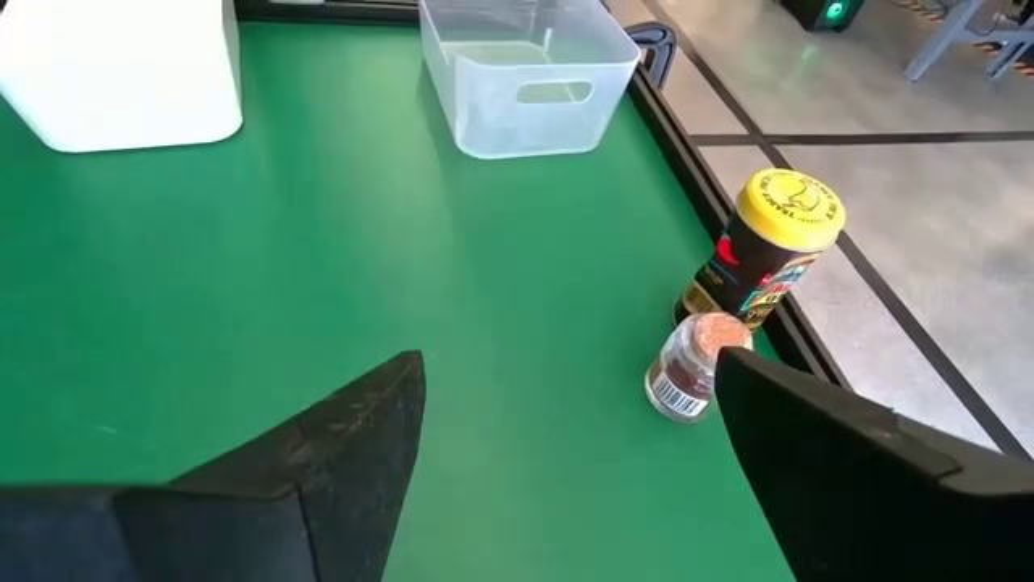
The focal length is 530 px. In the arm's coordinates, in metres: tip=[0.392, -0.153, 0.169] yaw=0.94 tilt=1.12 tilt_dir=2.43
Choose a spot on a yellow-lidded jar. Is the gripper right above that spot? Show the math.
Yellow-lidded jar: pixel (773, 240)
Spot straight below the gripper: below the image
Offset right in the image ≈ 0.123 m
Offset up in the image ≈ 0.128 m
Image right, in the arm's axes = (cos(yaw), sin(yaw)) = (cos(0.94), sin(0.94)) = (0.590, 0.808)
Image up, in the arm's axes = (-sin(yaw), cos(yaw)) = (-0.808, 0.590)
Move = offset right · image right + offset up · image up = 0.123 · (0.590, 0.808) + 0.128 · (-0.808, 0.590) = (-0.031, 0.175) m
Goal = tip + move = (0.392, -0.153) + (-0.031, 0.175) = (0.361, 0.022) m
Length of the move = √((-0.031)² + 0.175²) = 0.178 m
Lined up (within 0.02 m)? 0.178 ≥ 0.02, so no
